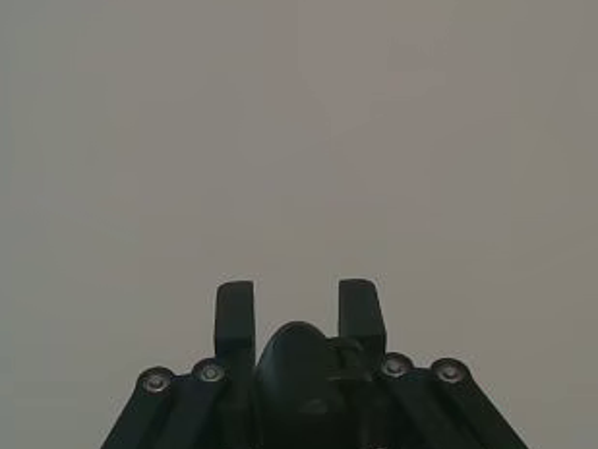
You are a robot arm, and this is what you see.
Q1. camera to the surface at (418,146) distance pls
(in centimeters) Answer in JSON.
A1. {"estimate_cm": 60.6}

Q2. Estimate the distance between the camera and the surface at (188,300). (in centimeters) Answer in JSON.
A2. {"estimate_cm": 70.4}

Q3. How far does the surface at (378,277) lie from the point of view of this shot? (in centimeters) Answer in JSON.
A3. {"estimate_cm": 62.5}

